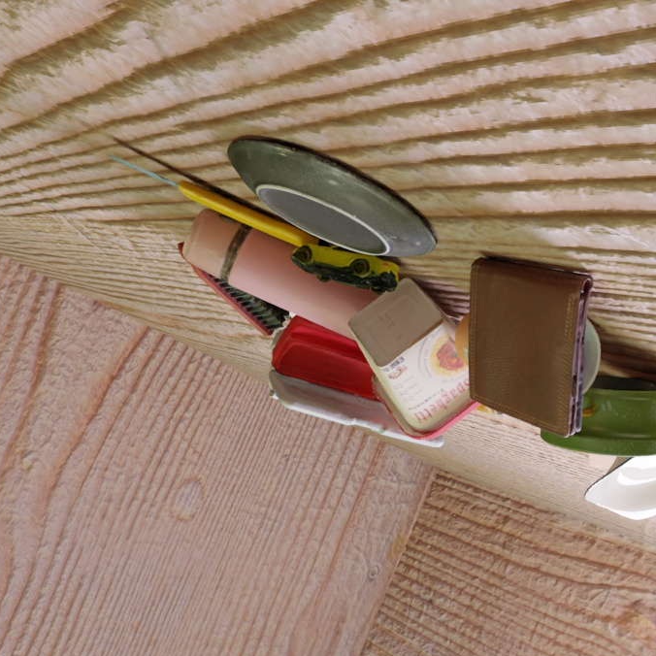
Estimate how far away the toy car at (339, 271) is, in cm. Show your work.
Edge pixels: (291, 255), (399, 281)
True size across the line of sight ≈ 10.2 cm
Size in the image = sqrt((399 - 291)^2 + (281 - 255)^2) = 111 px
Focal length ≈ 890 px
Depth = focal length * true size / size in the image = 890 * 10.2 / 111 = 81.8 cm
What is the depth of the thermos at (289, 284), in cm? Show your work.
Edge pixels: (188, 233), (362, 309)
True size across the line of sight ≈ 19.4 cm
Size in the image = sqrt((362 - 188)^2 + (309 - 233)^2) = 190 px
Depth = focal length * true size / size in the image = 890 * 19.4 / 190 = 90.9 cm
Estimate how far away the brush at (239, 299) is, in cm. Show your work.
Edge pixels: (192, 268), (288, 316)
True size across the line of sight ≈ 12.3 cm
Size in the image = sqrt((288 - 192)^2 + (316 - 268)^2) = 107 px
Depth = focal length * true size / size in the image = 890 * 12.3 / 107 = 102.3 cm
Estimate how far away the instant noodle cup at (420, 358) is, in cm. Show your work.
Edge pixels: (386, 292), (445, 431)
True size across the line of sight ≈ 14.6 cm
Size in the image = sqrt((445 - 386)^2 + (431 - 292)^2) = 151 px
Depth = focal length * true size / size in the image = 890 * 14.6 / 151 = 86.1 cm
